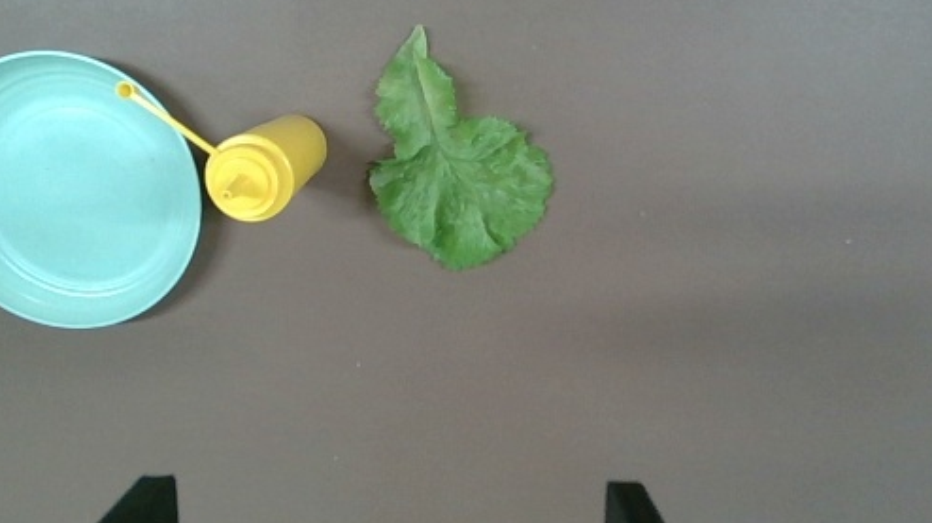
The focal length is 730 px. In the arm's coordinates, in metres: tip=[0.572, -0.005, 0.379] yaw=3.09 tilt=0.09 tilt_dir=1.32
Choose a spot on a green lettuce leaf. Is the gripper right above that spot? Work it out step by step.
Green lettuce leaf: at (465, 185)
Spot straight below the gripper: (434, 213)
Offset right in the image ≈ 0.022 m
Offset up in the image ≈ 0.019 m
Image right, in the arm's axes = (cos(yaw), sin(yaw)) = (cos(3.09), sin(3.09)) = (-0.999, 0.052)
Image up, in the arm's axes = (-sin(yaw), cos(yaw)) = (-0.052, -0.999)
Move = offset right × image right + offset up × image up = 0.022 × (-0.999, 0.052) + 0.019 × (-0.052, -0.999) = (-0.023, -0.018) m
Target = tip + move = (0.572, -0.005) + (-0.023, -0.018) = (0.549, -0.023) m
Distance to move = √((-0.023)² + (-0.018)²) = 0.029 m
Lined up (within 0.02 m)? 0.029 ≥ 0.02, so no
